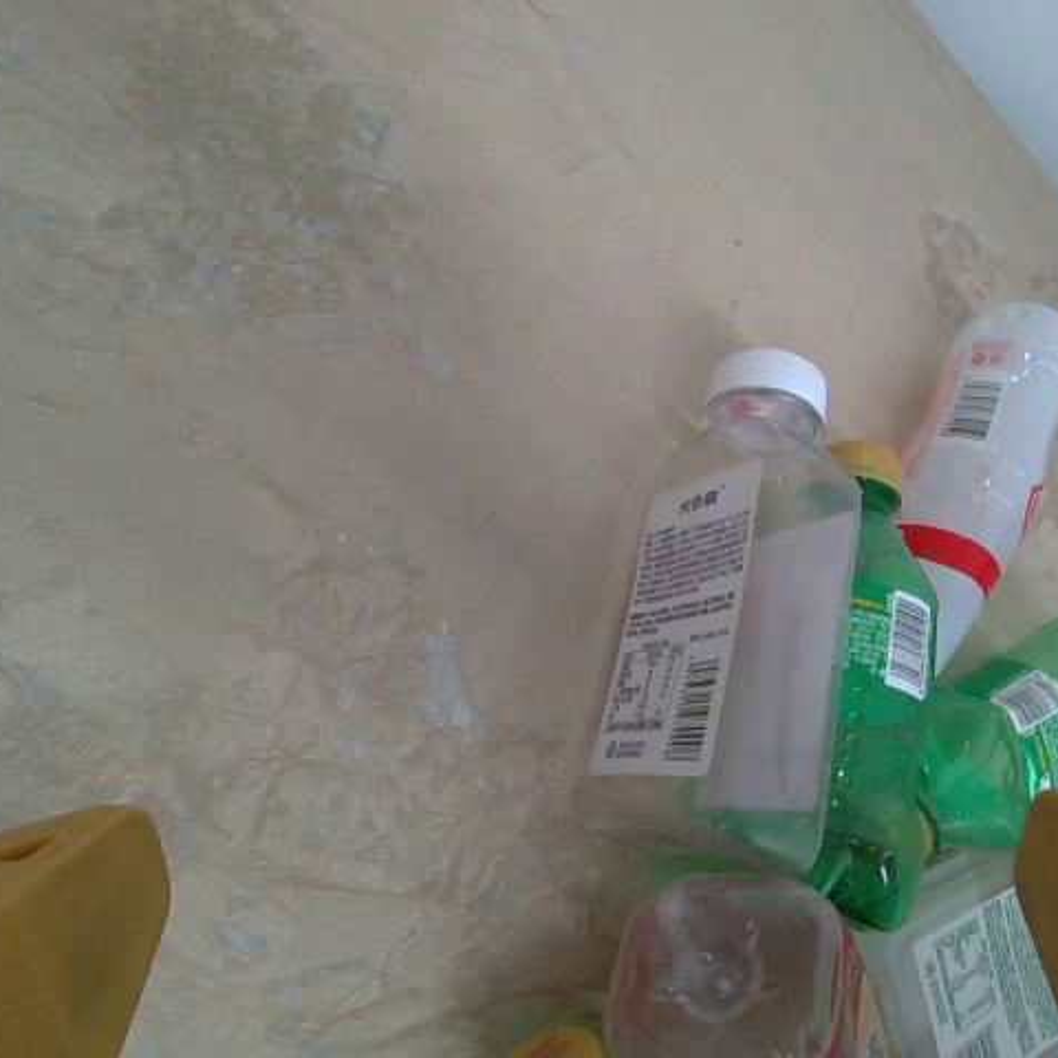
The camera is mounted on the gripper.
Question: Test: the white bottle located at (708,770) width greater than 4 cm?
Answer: yes

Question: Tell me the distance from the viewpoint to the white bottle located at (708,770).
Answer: Depth: 0.210 m.

